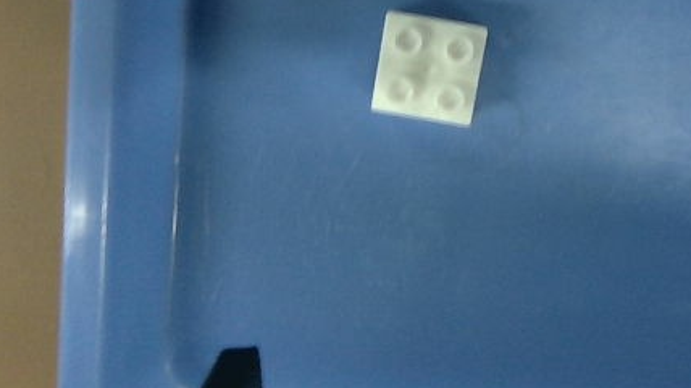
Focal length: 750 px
Measured across, the white block comes to 3 centimeters.
The camera sees the white block at a depth of 24 centimeters.
